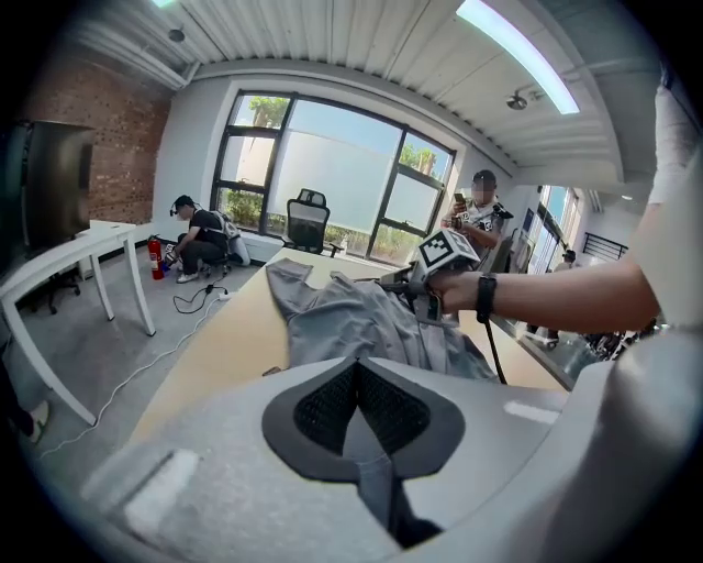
The surface at (365, 128) sits 188 cm from the camera.
As the crow flies, the surface at (269, 138) to the surface at (439, 197) is 267 cm.
Measured from the camera, the surface at (325, 184) is 215 cm away.
The range from the camera to the surface at (439, 197) is 231 cm.
The camera sees the surface at (323, 279) at a depth of 57 cm.
